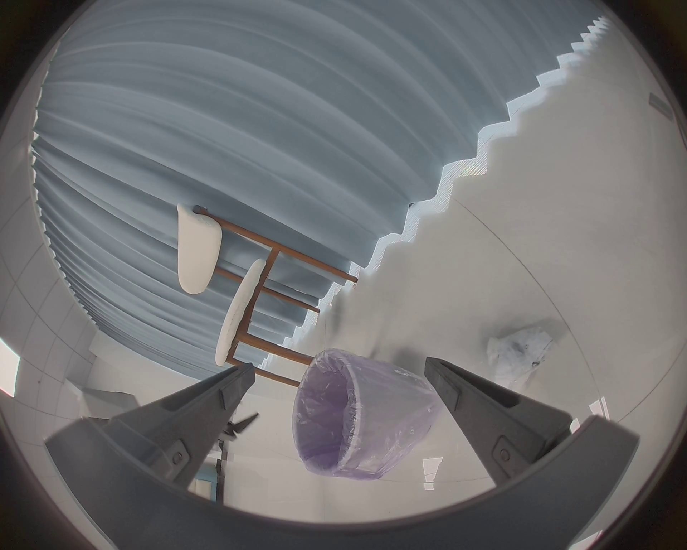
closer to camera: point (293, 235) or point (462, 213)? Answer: point (462, 213)
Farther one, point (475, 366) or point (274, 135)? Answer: point (274, 135)
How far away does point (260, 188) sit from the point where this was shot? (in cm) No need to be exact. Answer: approx. 58 cm
